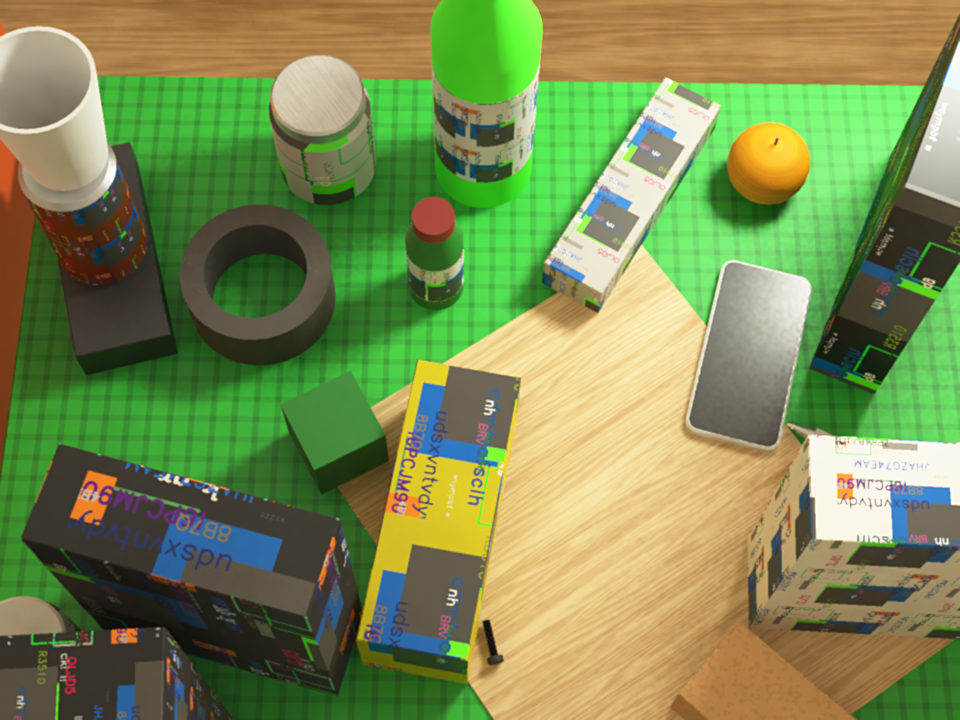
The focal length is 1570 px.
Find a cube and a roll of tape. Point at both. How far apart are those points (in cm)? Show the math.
Cube: pixel (335, 432), depth ≈ 109.2 cm
Roll of tape: pixel (238, 244), depth ≈ 118.4 cm
Difference in the image plane ≈ 16.0 cm
Depth difference = 118.4 - 109.2 = 9.2 cm
Distance = √(difference in the image plane² + depth difference²) = √(16.0² + 9.2²) = 18.5 cm
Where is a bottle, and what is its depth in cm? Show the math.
Location: (434, 255)
Edges: (406, 253), (463, 253)
Apparent size = 463 - 406 = 57 px
Physical size ≈ 4.1 cm
Depth = focal length × physical size / apparent size = 1570 × 4.1 / 57 = 112.9 cm
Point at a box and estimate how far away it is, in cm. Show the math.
Location: (440, 522)
Edges: (409, 672), (466, 368)
Apparent size = √((466 - 409)² + (672 - 368)²) = 309 px
Physical size ≈ 21.0 cm
Depth = focal length × physical size / apparent size = 1570 × 21.0 / 309 = 106.7 cm
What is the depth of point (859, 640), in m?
1.093
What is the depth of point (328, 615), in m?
0.940
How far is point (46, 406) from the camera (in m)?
1.158
